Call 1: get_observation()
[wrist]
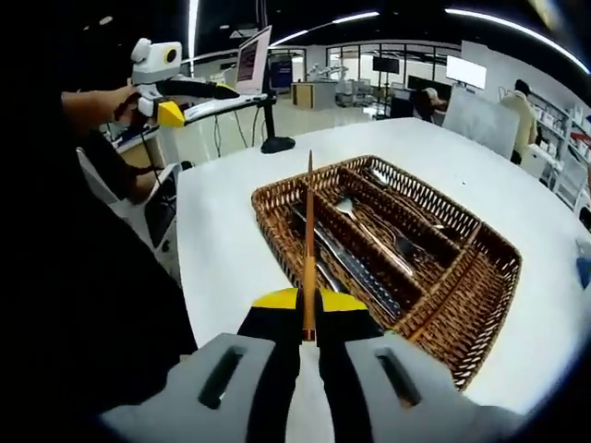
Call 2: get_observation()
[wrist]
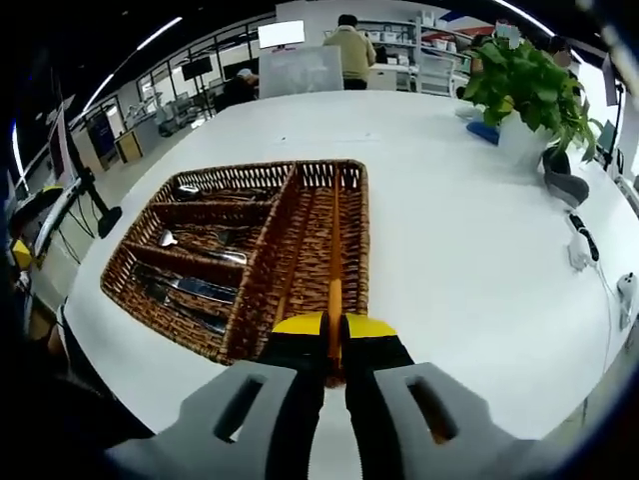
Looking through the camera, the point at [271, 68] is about 87.1 cm away.
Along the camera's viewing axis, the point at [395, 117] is 55.1 cm out.
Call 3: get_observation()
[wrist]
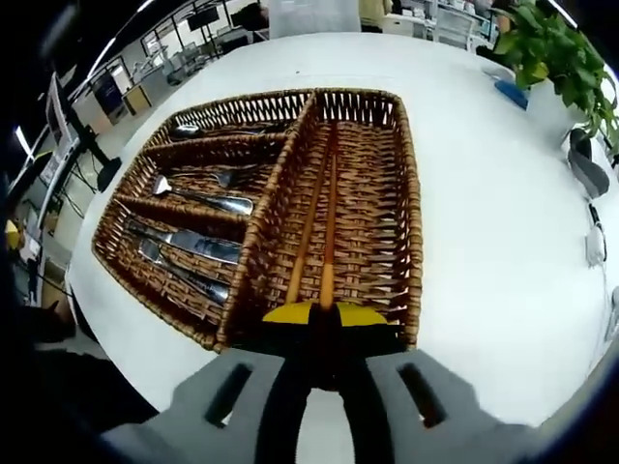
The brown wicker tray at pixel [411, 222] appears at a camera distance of 10.7 cm.
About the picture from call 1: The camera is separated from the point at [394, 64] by 278.4 cm.
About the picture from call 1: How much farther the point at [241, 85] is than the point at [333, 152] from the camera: 11.7 cm.
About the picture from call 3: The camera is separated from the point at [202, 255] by 15.9 cm.
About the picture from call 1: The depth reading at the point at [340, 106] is 482.0 cm.
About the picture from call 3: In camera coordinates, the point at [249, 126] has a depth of 24.5 cm.
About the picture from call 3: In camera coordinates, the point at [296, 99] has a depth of 20.8 cm.
